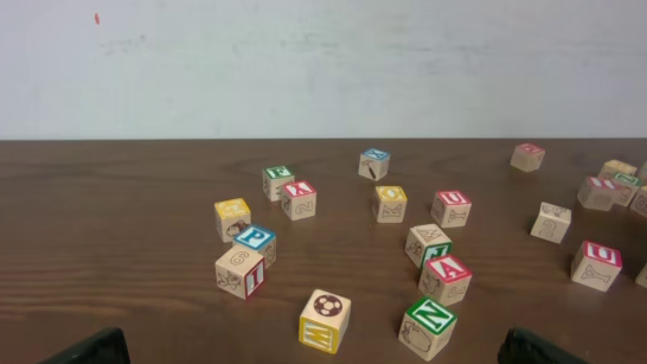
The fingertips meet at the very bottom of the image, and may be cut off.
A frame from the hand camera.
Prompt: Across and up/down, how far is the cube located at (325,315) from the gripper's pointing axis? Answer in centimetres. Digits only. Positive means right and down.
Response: (1, 11)

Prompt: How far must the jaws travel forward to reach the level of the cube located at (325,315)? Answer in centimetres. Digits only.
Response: 14

